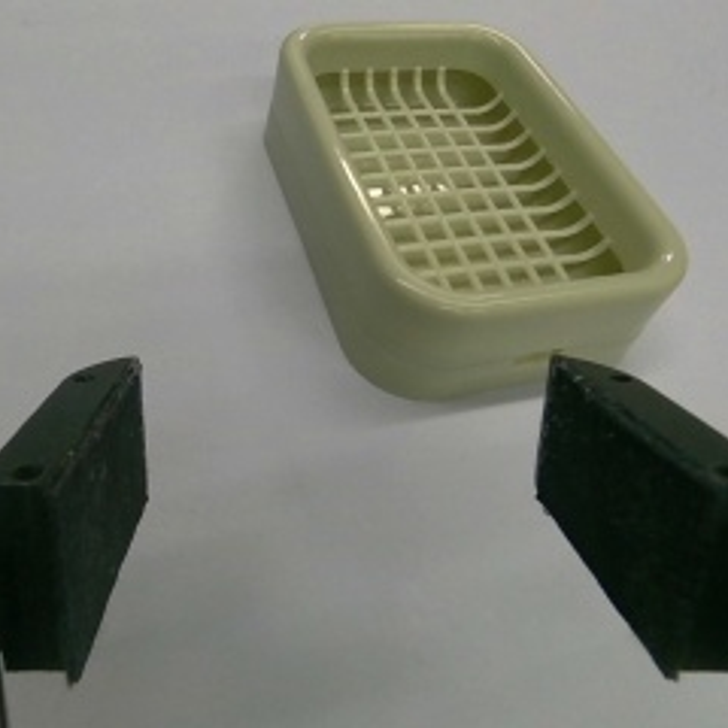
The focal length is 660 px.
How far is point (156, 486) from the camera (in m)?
0.146
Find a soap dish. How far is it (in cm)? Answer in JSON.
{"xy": [471, 195], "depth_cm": 19.2}
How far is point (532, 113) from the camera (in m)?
0.206
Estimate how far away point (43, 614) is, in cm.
6.9
